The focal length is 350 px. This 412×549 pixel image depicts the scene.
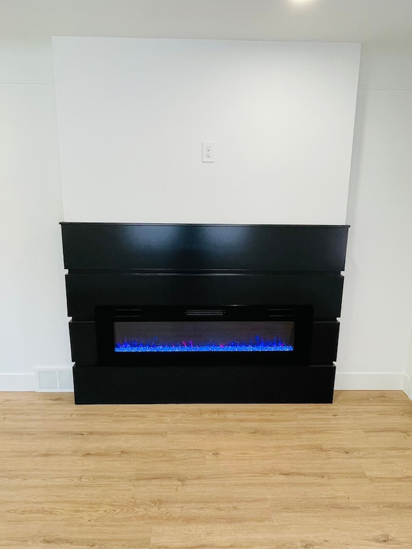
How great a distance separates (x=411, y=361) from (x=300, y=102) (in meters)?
1.98

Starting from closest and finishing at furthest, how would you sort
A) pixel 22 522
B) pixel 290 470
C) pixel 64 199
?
pixel 22 522, pixel 290 470, pixel 64 199

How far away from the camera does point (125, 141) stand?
215 centimetres

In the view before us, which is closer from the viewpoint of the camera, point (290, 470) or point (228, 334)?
point (290, 470)

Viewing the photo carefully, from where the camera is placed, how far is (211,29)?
6.31ft

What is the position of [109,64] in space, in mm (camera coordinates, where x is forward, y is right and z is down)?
(2062, -564, -1233)

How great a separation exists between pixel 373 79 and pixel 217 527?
2.67m

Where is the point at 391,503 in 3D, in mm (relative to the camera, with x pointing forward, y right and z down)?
(1674, 883, 1090)

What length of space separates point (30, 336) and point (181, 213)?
56.7 inches

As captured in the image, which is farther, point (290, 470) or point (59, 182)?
point (59, 182)

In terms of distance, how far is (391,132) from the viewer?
2318 millimetres

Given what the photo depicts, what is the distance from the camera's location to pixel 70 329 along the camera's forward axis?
2.35 m

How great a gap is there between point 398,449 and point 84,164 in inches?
99.4

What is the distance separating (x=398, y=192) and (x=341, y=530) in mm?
2021

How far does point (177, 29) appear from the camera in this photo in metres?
1.93

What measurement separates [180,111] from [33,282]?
5.01 feet

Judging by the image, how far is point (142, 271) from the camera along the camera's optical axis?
7.49ft

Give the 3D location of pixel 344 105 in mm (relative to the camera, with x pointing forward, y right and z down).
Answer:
(2139, 839, -1025)

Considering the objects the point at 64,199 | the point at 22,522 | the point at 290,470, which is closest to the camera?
the point at 22,522

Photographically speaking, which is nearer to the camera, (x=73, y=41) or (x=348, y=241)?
(x=73, y=41)

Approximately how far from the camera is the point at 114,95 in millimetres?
2096

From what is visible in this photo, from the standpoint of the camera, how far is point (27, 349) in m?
2.58

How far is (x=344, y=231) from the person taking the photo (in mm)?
2252
